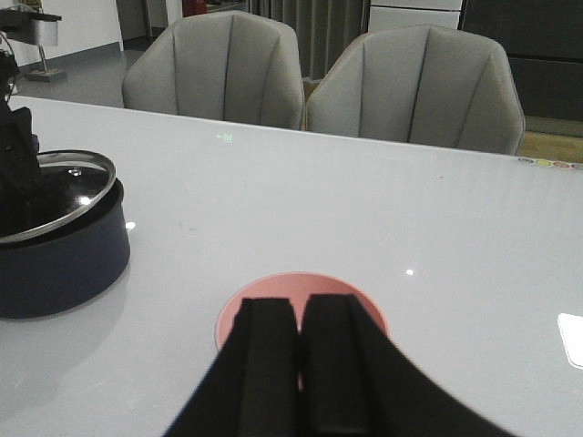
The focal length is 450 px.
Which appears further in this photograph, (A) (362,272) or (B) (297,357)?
(A) (362,272)

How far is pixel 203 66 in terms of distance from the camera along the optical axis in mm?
1197

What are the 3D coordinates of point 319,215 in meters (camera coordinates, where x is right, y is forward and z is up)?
(0.042, 0.615, -0.010)

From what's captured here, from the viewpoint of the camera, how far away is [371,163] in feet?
2.526

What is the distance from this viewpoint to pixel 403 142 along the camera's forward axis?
1.121m

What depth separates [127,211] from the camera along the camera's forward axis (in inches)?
23.86

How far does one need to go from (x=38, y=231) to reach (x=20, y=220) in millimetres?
29

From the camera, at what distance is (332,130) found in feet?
3.565

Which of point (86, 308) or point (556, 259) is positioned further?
point (556, 259)

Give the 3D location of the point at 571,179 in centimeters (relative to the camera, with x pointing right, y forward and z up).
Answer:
(45.1, 72.2, 4.5)

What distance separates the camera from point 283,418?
2.75 inches

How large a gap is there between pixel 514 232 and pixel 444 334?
23.1 cm

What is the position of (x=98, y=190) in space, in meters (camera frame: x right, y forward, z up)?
(-0.188, 0.445, 0.017)

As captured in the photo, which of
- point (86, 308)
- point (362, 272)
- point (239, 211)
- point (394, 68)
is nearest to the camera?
point (86, 308)

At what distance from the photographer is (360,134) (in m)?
1.120

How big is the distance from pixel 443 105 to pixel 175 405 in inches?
36.11

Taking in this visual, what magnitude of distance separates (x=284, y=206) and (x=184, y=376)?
303mm

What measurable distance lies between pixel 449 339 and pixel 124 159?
58.2 cm

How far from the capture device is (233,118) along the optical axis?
122.8cm

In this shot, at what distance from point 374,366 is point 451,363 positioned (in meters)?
0.355

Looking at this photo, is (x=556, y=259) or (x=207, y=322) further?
(x=556, y=259)

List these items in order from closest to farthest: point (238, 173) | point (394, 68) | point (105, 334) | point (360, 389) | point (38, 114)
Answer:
1. point (360, 389)
2. point (105, 334)
3. point (238, 173)
4. point (38, 114)
5. point (394, 68)

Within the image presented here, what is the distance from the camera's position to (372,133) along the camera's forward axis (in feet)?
3.669
